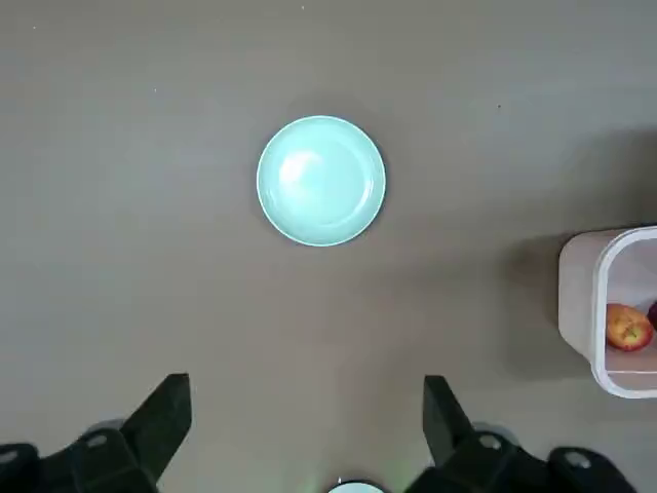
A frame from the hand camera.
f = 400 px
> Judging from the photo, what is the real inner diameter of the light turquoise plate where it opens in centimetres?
18.4 cm.
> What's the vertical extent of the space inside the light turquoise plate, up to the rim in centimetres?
1.9 cm.
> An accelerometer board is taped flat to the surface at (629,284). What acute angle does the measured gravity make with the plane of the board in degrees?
89 degrees.
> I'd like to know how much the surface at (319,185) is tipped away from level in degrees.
1 degree.
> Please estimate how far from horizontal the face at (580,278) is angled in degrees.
80 degrees.
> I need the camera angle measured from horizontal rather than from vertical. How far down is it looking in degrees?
81 degrees.
